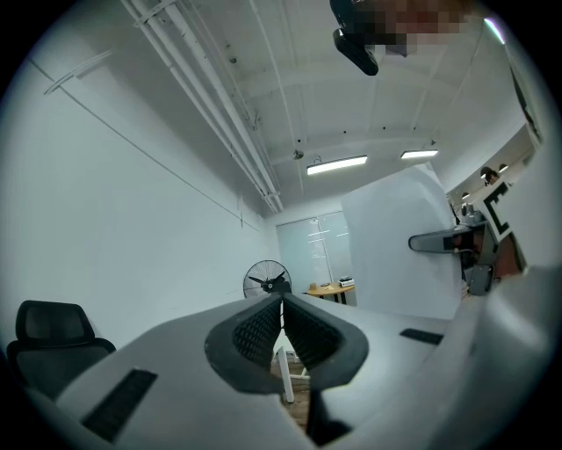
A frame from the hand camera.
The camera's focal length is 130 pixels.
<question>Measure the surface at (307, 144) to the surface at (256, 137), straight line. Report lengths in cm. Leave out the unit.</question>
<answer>144</answer>
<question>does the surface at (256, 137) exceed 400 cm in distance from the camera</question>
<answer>no</answer>
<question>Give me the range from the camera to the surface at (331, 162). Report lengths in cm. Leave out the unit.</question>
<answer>228</answer>
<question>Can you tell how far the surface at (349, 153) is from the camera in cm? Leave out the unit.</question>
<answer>295</answer>
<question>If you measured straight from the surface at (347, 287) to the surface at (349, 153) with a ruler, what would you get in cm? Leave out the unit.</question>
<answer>319</answer>
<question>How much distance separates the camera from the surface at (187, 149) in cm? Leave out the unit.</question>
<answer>117</answer>
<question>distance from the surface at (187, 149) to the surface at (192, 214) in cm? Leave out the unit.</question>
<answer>76</answer>
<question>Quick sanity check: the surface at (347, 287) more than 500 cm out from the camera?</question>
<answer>no</answer>
